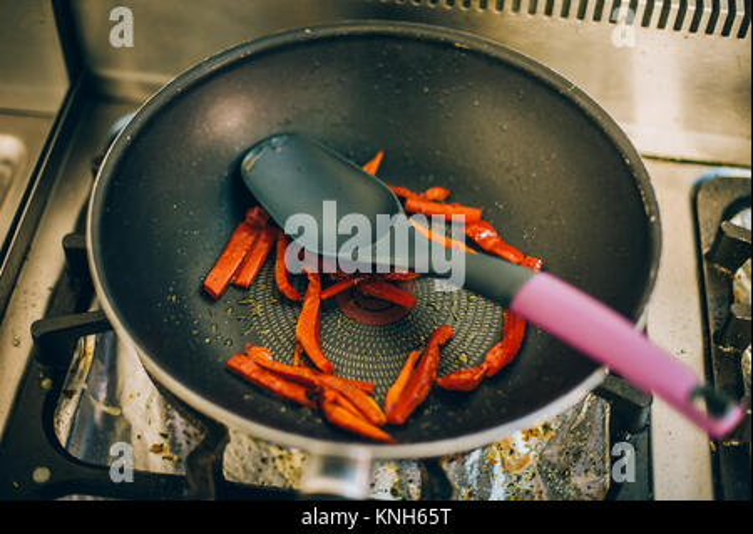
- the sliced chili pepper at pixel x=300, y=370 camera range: 56.1 centimetres
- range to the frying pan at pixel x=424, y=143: 64.2 centimetres
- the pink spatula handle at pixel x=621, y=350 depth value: 47.1 centimetres
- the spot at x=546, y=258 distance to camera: 60.4 centimetres
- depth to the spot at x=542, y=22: 63.0 centimetres
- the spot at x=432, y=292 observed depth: 61.3 centimetres
